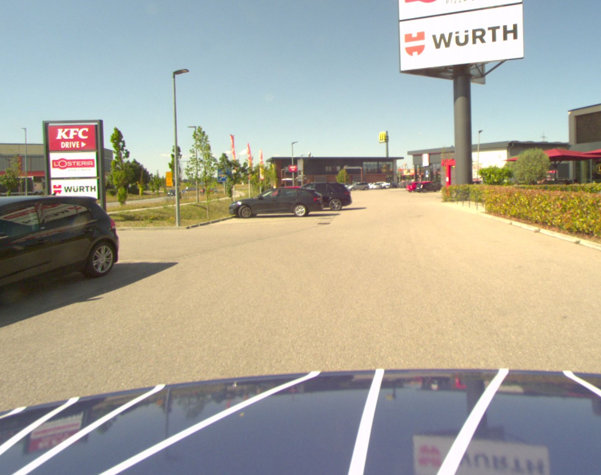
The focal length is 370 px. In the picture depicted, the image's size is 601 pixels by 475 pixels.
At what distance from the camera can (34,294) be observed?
6412mm

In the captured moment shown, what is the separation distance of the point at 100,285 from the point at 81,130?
41.3 ft

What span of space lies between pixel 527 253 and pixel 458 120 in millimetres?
18761

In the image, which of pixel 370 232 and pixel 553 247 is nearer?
pixel 553 247

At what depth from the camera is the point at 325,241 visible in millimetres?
10926

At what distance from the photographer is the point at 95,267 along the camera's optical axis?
7.52 meters

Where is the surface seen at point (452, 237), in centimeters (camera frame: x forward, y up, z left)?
(1013, -4, -448)

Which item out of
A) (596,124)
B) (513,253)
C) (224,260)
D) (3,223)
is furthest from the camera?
(596,124)

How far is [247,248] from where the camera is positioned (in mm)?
10788

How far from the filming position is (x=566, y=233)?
8036 mm

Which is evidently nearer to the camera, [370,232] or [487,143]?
[370,232]

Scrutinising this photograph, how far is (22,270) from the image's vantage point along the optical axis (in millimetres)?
6139

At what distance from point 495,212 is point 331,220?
288 inches

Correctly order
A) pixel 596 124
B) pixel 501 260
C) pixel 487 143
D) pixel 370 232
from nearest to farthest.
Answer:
1. pixel 501 260
2. pixel 370 232
3. pixel 596 124
4. pixel 487 143

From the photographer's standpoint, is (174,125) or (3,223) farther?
(174,125)

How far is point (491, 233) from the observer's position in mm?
10275

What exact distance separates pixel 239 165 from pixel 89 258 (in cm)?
2556

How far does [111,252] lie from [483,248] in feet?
25.5

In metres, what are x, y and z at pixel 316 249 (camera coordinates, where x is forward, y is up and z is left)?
(9.69, -0.30, -0.52)

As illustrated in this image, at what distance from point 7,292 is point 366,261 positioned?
5500mm

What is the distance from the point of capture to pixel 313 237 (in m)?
11.8

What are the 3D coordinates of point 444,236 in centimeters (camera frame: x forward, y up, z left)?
(1040, 0, -436)

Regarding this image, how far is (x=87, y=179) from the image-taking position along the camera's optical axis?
17847 millimetres
